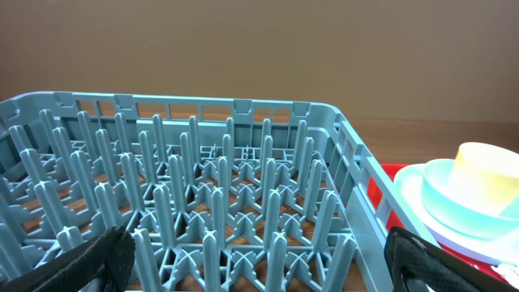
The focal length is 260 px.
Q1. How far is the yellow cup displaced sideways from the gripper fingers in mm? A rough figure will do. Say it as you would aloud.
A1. Right: two hundred fifty-six millimetres

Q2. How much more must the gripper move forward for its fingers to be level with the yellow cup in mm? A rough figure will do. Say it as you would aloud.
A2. One hundred eighty-one millimetres

